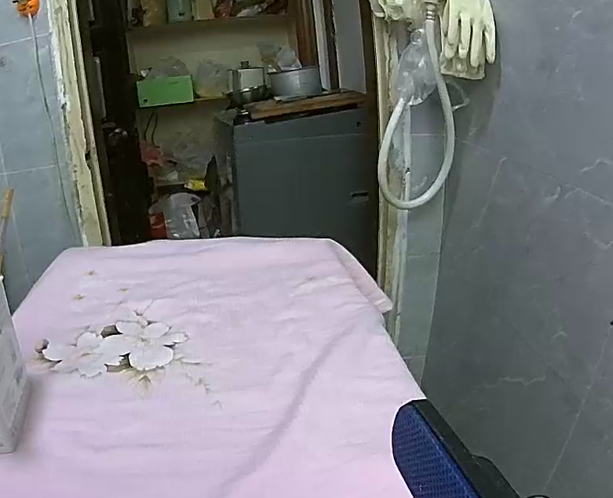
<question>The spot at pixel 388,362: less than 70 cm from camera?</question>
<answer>yes</answer>
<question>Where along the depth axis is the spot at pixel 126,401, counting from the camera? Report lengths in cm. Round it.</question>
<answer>It's roughly 43 cm from the lens.</answer>
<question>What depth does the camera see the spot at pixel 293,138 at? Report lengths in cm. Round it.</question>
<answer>I'd say 141 cm.</answer>
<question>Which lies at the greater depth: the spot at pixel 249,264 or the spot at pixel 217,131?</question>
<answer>The farther one is the spot at pixel 217,131.</answer>
